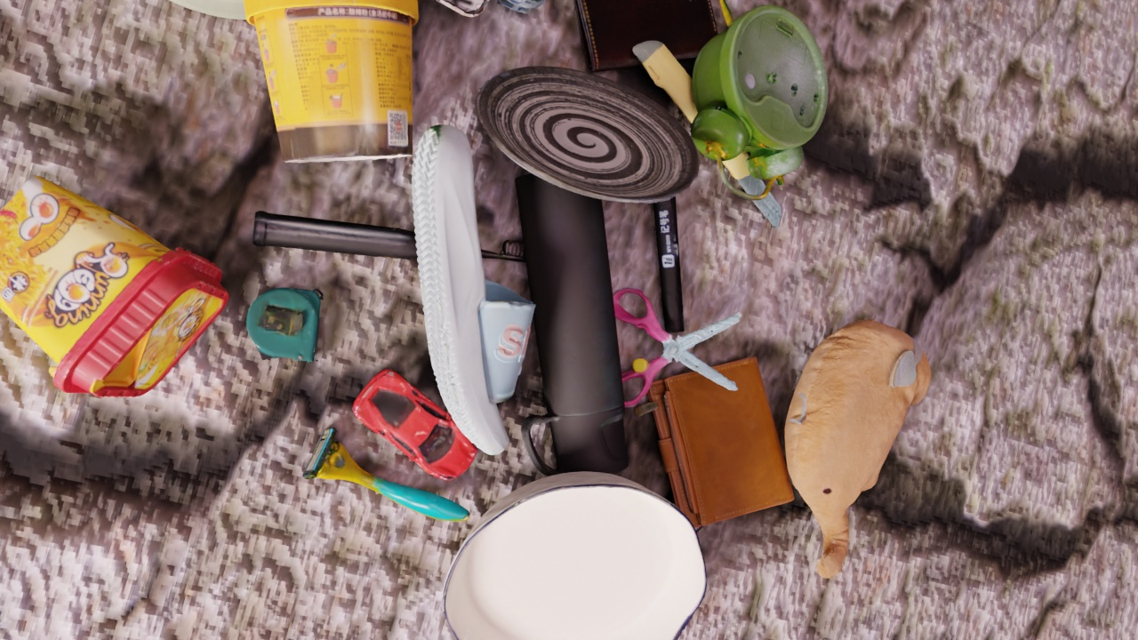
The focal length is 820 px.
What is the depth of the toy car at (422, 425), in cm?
64.7
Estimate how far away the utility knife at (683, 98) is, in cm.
70.6
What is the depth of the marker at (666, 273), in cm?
70.3
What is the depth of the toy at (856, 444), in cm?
71.7
